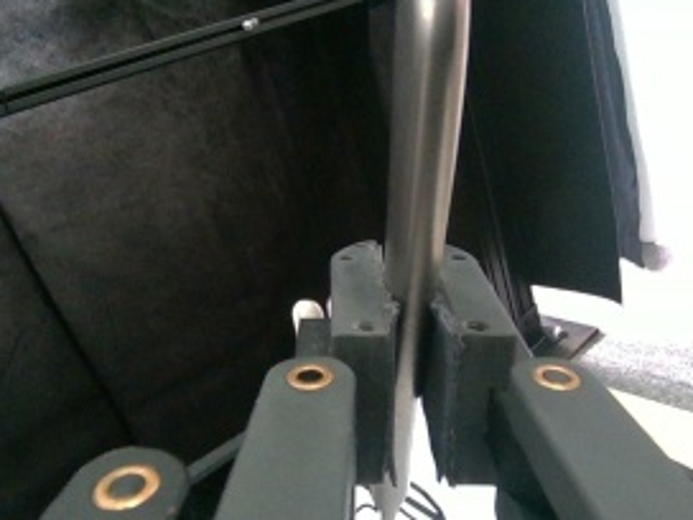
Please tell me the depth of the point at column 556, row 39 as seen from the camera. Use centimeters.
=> Approximately 115.8 centimeters.
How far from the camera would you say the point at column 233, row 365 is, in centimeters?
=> Close to 122.1 centimeters.
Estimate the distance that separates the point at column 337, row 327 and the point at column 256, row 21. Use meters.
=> They're about 1.078 meters apart.
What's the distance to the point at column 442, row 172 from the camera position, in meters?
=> I'd estimate 0.079 meters.
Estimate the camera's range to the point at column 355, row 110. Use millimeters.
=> Its depth is about 1329 millimeters.
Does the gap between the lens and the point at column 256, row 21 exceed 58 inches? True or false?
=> false
